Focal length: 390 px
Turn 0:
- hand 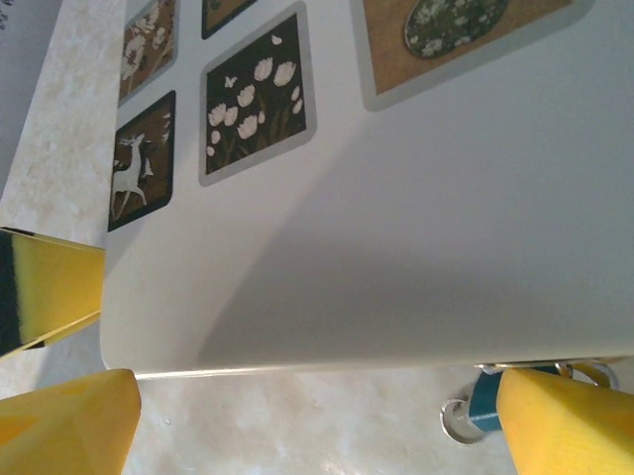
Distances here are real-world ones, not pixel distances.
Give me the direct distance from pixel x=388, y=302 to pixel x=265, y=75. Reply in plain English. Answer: From pixel x=388, y=302 to pixel x=265, y=75 it is 0.07 metres.
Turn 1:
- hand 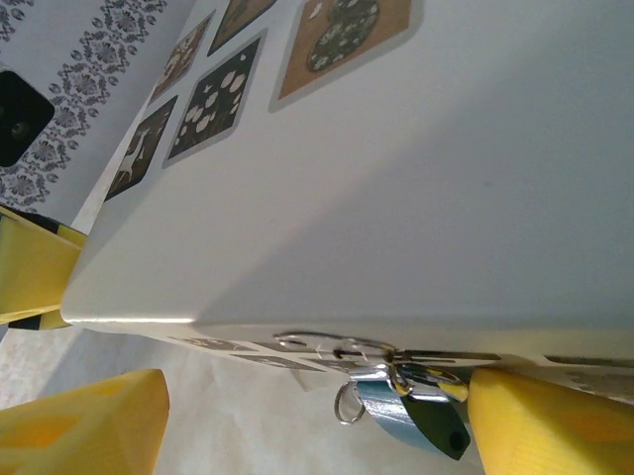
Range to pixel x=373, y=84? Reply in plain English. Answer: The camera is separated from pixel x=373, y=84 by 0.07 metres.
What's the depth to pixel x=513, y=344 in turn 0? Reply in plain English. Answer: Pixel x=513, y=344 in turn 0 is at a depth of 0.05 metres.
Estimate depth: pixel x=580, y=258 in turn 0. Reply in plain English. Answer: Seen from the camera, pixel x=580, y=258 in turn 0 lies at a depth of 0.05 metres.
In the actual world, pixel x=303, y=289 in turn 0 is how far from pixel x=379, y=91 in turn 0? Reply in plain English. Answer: A string stretched from pixel x=303, y=289 in turn 0 to pixel x=379, y=91 in turn 0 would measure 0.04 metres.
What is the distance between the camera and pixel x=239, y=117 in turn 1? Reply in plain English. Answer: The distance from the camera to pixel x=239, y=117 in turn 1 is 0.10 metres.
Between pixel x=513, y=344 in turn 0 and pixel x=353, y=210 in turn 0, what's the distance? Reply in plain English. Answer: From pixel x=513, y=344 in turn 0 to pixel x=353, y=210 in turn 0 it is 0.03 metres.
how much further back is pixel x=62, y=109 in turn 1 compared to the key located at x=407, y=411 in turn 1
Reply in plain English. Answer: The distance from the camera to pixel x=62, y=109 in turn 1 exceeds that to the key located at x=407, y=411 in turn 1 by 0.49 metres.
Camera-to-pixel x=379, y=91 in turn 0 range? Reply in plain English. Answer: The scene depth at pixel x=379, y=91 in turn 0 is 0.08 metres.
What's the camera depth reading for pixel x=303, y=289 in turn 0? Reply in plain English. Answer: The photo places pixel x=303, y=289 in turn 0 at a depth of 0.08 metres.
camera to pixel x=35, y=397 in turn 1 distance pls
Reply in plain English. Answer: From where the picture was taken, pixel x=35, y=397 in turn 1 is about 0.35 metres away.
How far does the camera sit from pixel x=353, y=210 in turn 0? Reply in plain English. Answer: The photo places pixel x=353, y=210 in turn 0 at a depth of 0.07 metres.
